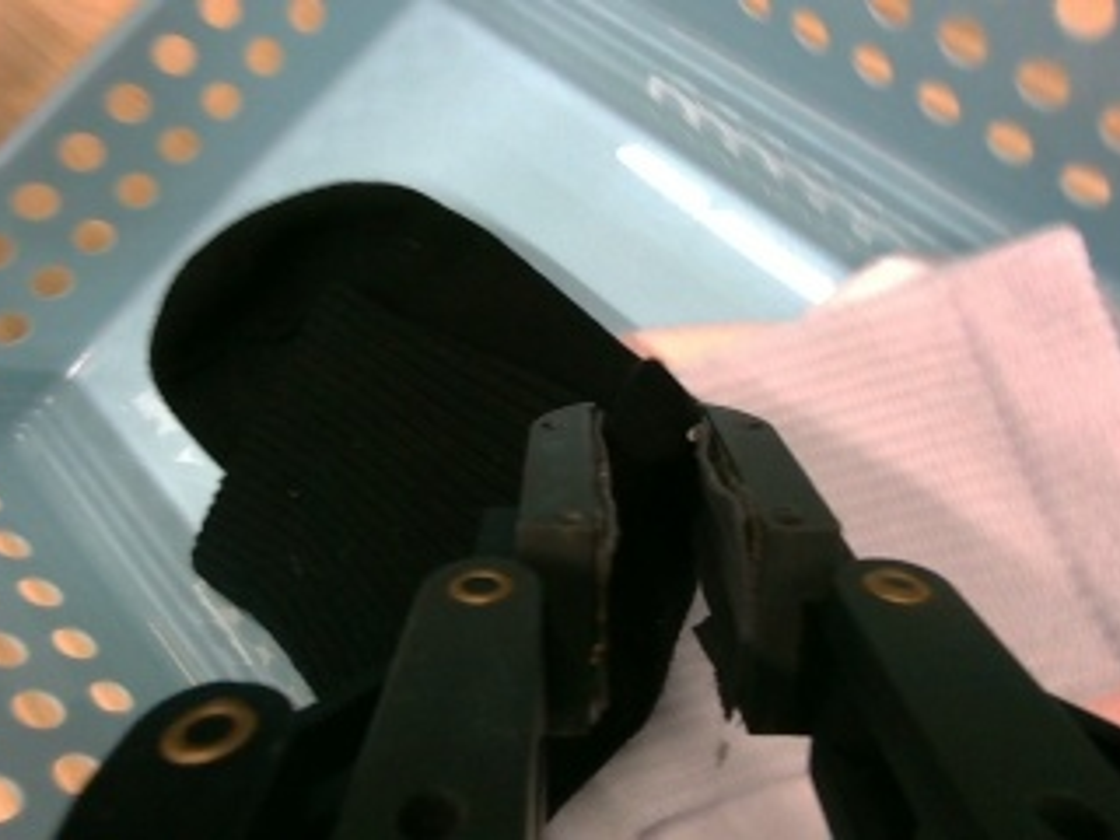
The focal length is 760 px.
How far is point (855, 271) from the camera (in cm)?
16.0
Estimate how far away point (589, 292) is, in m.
0.17
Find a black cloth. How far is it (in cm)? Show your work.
Position in the image: (372, 348)
Edges: (288, 650), (566, 303)
Apparent size = sqrt((566 - 288)^2 + (650 - 303)^2) = 445 px
Real size ≈ 8.7 cm
Distance from the camera = focal length * real size / apparent size = 760 * 8.7 / 445 = 14.9 cm
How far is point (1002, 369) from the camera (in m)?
0.12
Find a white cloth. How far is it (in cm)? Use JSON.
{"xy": [953, 400], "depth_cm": 12.6}
